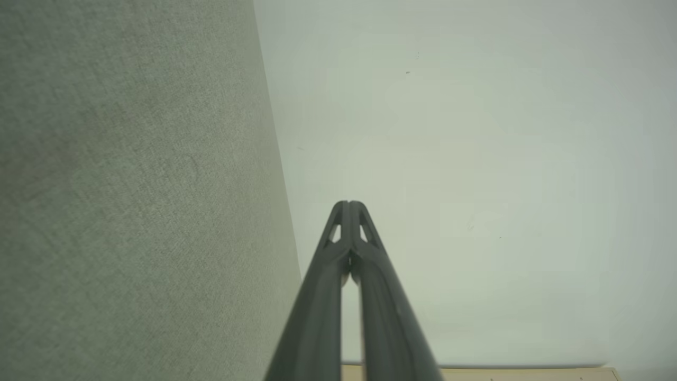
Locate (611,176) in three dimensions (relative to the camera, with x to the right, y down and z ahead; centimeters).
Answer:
(71.8, -1.4, 63.8)

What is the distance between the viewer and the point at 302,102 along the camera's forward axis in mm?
582

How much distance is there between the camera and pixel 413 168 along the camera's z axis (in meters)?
0.664

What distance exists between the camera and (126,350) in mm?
144

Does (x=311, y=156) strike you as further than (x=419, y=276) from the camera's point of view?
No

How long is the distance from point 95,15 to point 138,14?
0.028 m

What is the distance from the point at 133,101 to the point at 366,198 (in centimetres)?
61.5

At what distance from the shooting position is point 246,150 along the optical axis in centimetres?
28.6

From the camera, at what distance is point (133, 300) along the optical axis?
0.482 ft

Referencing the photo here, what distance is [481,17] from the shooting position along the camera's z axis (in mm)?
476

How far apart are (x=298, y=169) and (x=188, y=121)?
497mm

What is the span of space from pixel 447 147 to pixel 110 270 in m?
0.644

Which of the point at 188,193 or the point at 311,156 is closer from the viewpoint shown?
the point at 188,193

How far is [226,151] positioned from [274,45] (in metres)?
0.373

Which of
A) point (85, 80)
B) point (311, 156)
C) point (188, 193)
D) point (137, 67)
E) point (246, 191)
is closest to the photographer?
point (85, 80)

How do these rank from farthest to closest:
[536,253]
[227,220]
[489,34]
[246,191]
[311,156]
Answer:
[536,253] → [311,156] → [489,34] → [246,191] → [227,220]

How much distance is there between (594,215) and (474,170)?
16.40 inches

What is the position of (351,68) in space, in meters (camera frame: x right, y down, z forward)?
(0.030, -0.238, 0.538)

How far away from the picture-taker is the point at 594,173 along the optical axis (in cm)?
63.7

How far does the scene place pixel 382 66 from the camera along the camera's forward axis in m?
0.533

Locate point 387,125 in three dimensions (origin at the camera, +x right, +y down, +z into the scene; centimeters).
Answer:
(11.8, -13.2, 60.4)

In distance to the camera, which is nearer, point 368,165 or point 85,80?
point 85,80

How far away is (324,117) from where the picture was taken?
1.970 ft
